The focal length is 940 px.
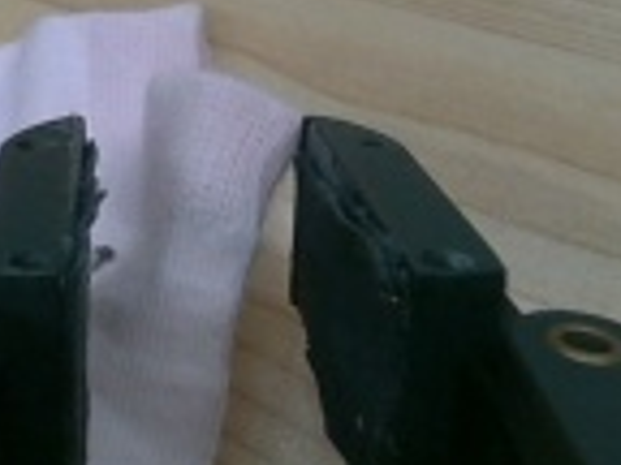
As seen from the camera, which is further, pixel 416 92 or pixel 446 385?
pixel 416 92

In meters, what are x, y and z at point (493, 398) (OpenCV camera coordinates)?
(0.013, 0.012, 0.075)

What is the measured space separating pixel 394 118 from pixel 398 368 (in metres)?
0.076

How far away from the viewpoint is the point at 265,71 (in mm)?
150

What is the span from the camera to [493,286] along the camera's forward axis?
0.248 feet

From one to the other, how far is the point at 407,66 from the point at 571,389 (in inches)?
3.47

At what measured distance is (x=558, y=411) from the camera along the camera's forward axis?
2.64 inches

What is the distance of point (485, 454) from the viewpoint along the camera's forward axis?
78mm

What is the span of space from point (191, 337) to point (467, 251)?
0.036 meters

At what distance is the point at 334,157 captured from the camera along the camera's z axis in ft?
0.305

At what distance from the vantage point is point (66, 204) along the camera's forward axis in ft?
0.265

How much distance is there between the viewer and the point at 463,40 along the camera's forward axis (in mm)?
151

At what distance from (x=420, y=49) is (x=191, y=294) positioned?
0.068 metres

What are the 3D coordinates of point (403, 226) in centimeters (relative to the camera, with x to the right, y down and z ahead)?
(0.7, -0.1, 8.0)

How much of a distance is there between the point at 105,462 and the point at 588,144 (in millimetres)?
83

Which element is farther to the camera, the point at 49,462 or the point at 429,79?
the point at 429,79

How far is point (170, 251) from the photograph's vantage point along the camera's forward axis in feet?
0.337

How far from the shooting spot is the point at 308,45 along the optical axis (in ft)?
0.499

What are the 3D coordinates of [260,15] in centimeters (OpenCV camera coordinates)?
(-0.8, -3.6, 15.5)

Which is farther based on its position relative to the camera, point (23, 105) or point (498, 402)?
point (23, 105)

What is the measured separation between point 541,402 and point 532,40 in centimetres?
9.3
